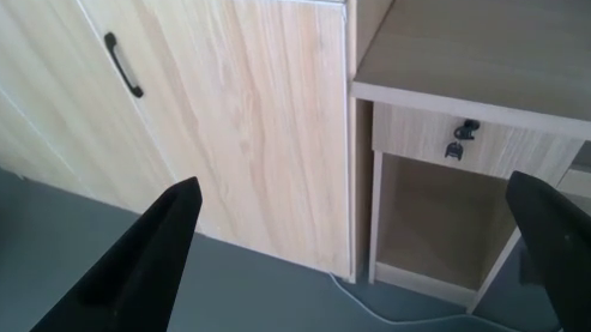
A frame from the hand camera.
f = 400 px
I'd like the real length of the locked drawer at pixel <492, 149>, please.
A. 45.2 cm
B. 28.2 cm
B.
